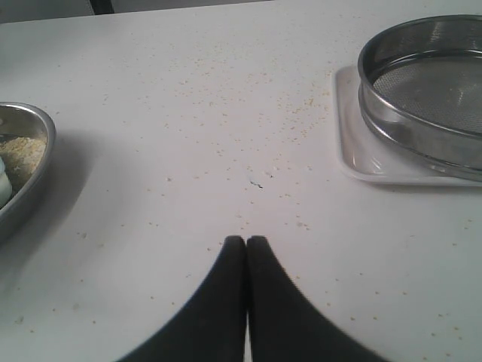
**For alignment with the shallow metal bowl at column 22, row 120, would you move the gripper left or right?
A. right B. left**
B. left

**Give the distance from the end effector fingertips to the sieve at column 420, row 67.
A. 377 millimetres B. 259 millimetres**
A. 377 millimetres

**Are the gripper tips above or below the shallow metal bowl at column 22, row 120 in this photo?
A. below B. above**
A. below

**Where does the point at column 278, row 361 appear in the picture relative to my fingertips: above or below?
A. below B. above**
A. below

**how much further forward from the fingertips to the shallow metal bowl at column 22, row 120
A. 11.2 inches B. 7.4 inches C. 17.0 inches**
A. 11.2 inches

